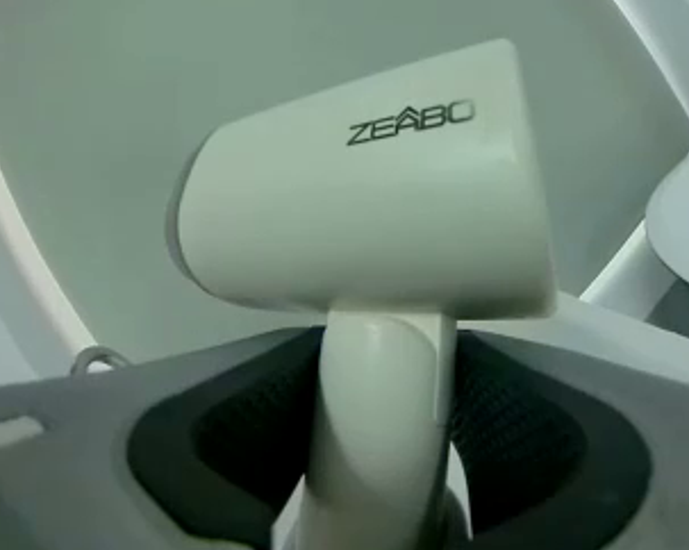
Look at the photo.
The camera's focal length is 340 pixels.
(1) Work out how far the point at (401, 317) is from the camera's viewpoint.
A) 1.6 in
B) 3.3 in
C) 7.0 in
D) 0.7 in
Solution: B)
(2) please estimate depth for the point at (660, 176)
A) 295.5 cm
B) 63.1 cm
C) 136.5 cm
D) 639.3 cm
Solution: B)
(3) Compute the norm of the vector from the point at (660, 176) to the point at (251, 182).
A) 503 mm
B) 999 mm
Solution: B)
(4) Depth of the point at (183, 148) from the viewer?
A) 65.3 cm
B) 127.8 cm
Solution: A)
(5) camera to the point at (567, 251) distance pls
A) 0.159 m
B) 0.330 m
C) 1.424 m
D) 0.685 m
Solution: D)
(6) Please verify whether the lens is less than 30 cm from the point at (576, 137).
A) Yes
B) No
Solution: B)
